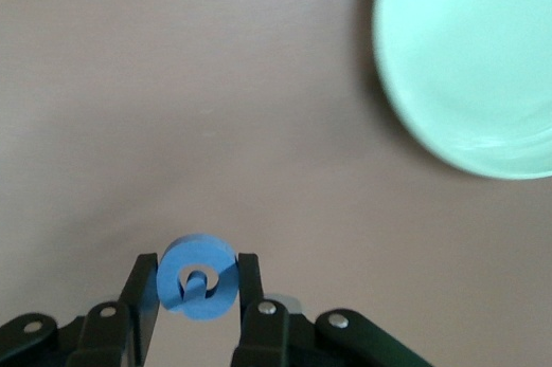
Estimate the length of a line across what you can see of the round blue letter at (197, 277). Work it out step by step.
Actual size ≈ 3.2 cm
Edge pixels: (197, 234), (197, 319)
Size in pixels = 319 - 234 = 85 px
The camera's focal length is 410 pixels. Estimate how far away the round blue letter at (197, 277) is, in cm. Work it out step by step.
Depth = focal length × actual size / size in pixels = 410 × 3.2 / 85 = 15.4 cm
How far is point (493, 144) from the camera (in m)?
0.267
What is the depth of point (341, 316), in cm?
10.8
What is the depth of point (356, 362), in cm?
9.5
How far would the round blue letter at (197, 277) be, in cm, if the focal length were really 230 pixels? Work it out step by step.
Depth = focal length × actual size / size in pixels = 230 × 3.2 / 85 = 8.7 cm
